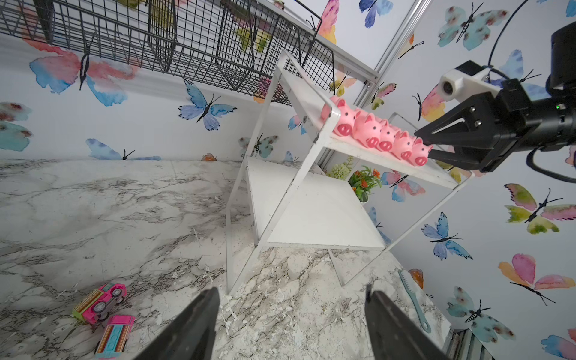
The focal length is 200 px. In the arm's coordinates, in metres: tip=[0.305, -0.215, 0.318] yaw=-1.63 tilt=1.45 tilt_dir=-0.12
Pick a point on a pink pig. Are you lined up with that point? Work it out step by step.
Pink pig: at (418, 158)
Where the gripper would land if it went straight down: below the picture
Offset right in the picture ≈ 0.159 m
Offset up in the picture ≈ 0.181 m
Picture right, in the arm's axes = (cos(yaw), sin(yaw)) = (cos(-1.63), sin(-1.63)) = (-0.059, -0.998)
Picture up, in the arm's axes = (-sin(yaw), cos(yaw)) = (0.998, -0.059)
Move = offset right × picture right + offset up × picture up = 0.159 × (-0.059, -0.998) + 0.181 × (0.998, -0.059) = (0.171, -0.169) m
Goal = tip + move = (0.305, -0.215) + (0.171, -0.169) = (0.476, -0.384) m
Distance to move = √(0.171² + (-0.169)²) = 0.240 m
Lined up (within 0.02 m)? 0.240 ≥ 0.02, so no
